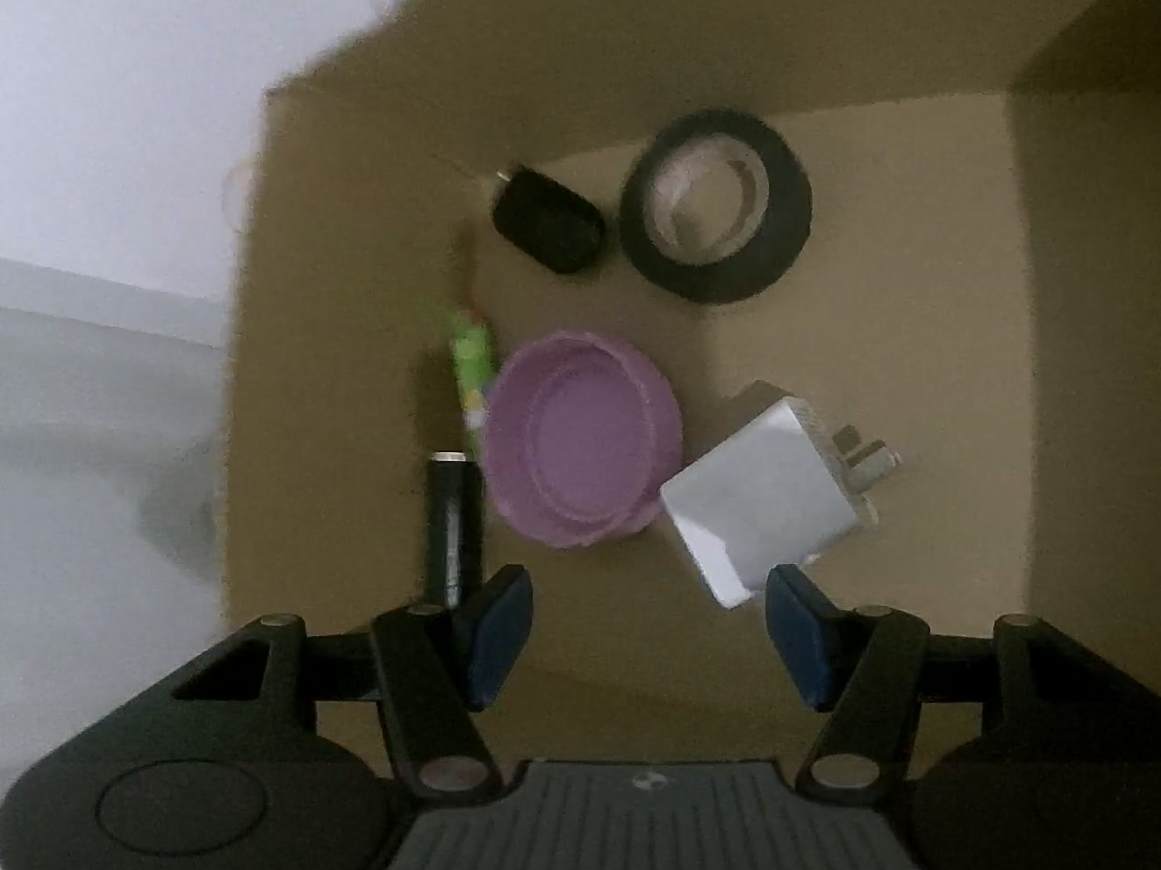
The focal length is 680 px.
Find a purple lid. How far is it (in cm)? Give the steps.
Pixel: (580, 455)
Edges: (581, 333), (581, 546)
Apparent size = 546 - 333 = 213 px
Actual size ≈ 7.0 cm
Distance = focal length × actual size / apparent size = 680 × 7.0 / 213 = 22.3 cm
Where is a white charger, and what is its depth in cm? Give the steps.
Pixel: (764, 500)
Edges: (741, 428), (822, 550)
Apparent size = √((822 - 741)² + (550 - 428)²) = 146 px
Actual size ≈ 4.0 cm
Distance = focal length × actual size / apparent size = 680 × 4.0 / 146 = 18.6 cm
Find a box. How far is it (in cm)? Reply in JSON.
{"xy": [1105, 437], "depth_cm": 16.1}
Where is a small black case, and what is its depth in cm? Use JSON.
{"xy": [549, 221], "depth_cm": 24.9}
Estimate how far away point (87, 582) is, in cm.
75.0
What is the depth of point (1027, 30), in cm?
14.1
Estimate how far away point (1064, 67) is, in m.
0.152
